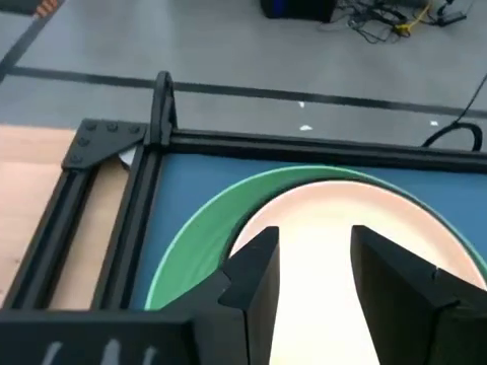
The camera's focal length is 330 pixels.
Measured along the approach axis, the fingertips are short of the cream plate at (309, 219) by 0.143 m.
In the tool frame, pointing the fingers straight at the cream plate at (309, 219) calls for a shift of 0.011 m to the right and 0.060 m down.
